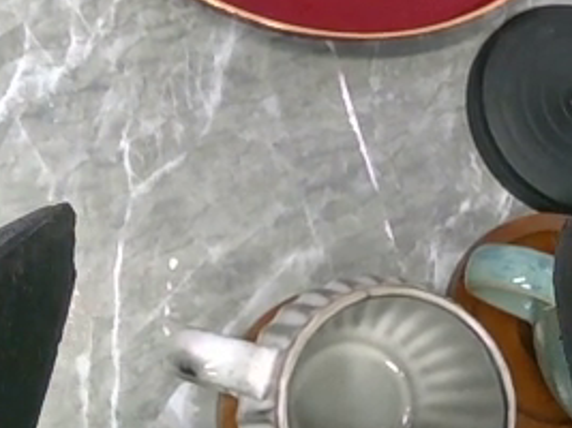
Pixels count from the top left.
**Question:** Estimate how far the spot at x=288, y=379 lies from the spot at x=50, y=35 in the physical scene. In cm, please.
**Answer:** 20.0 centimetres.

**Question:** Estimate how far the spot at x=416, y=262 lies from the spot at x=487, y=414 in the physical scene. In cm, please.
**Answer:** 9.6 centimetres.

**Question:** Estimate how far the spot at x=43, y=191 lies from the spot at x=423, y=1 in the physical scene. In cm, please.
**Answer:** 20.6 centimetres.

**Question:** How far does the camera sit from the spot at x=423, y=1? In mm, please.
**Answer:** 419 millimetres.

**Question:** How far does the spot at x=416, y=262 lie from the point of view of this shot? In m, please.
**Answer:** 0.399 metres.

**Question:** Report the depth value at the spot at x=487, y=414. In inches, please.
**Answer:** 12.6 inches.

